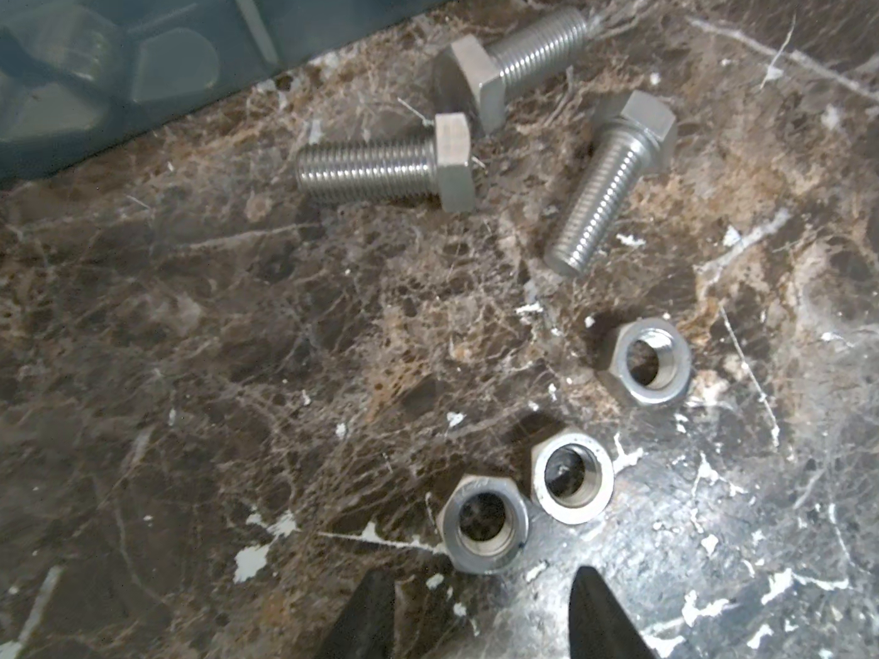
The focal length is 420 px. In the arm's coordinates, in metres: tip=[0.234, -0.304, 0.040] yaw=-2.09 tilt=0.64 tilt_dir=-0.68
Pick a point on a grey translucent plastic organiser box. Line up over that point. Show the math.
Grey translucent plastic organiser box: pixel (30, 69)
Where the gripper would land: (473, 566)
Error right in the image ~ -0.100 m
Error up in the image ~ 0.109 m
Image right, in the arm's axes = (cos(yaw), sin(yaw)) = (cos(-2.09), sin(-2.09)) = (-0.496, -0.868)
Image up, in the arm's axes = (-sin(yaw), cos(yaw)) = (0.868, -0.496)
Move = error right * image right + error up * image up = -0.100 * (-0.496, -0.868) + 0.109 * (0.868, -0.496) = (0.144, 0.033) m
Goal = tip + move = (0.234, -0.304) + (0.144, 0.033) = (0.378, -0.271) m
Length of the move = sqrt(0.144**2 + 0.033**2) = 0.148 m
Lined up before the move (within 0.02 m)? 0.148 >= 0.02, so no
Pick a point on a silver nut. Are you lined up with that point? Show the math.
Silver nut: pixel (655, 331)
Where the gripper would land: (473, 566)
Error right in the image ~ 0.054 m
Error up in the image ~ 0.060 m
Image right, in the arm's axes = (cos(yaw), sin(yaw)) = (cos(-2.09), sin(-2.09)) = (-0.496, -0.868)
Image up, in the arm's axes = (-sin(yaw), cos(yaw)) = (0.868, -0.496)
Move = error right * image right + error up * image up = 0.054 * (-0.496, -0.868) + 0.060 * (0.868, -0.496) = (0.025, -0.077) m
Goal = tip + move = (0.234, -0.304) + (0.025, -0.077) = (0.259, -0.381) m
Length of the move = sqrt(0.025**2 + (-0.077)**2) = 0.081 m
Lined up (within 0.02 m)? 0.081 >= 0.02, so no
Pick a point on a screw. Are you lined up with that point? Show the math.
Screw: pixel (634, 119)
Where the gripper would land: (473, 566)
Error right in the image ~ 0.045 m
Error up in the image ~ 0.114 m
Image right, in the arm's axes = (cos(yaw), sin(yaw)) = (cos(-2.09), sin(-2.09)) = (-0.496, -0.868)
Image up, in the arm's axes = (-sin(yaw), cos(yaw)) = (0.868, -0.496)
Move = error right * image right + error up * image up = 0.045 * (-0.496, -0.868) + 0.114 * (0.868, -0.496) = (0.077, -0.096) m
Goal = tip + move = (0.234, -0.304) + (0.077, -0.096) = (0.311, -0.400) m
Length of the move = sqrt(0.077**2 + (-0.096)**2) = 0.123 m
Lined up (within 0.02 m)? 0.123 >= 0.02, so no
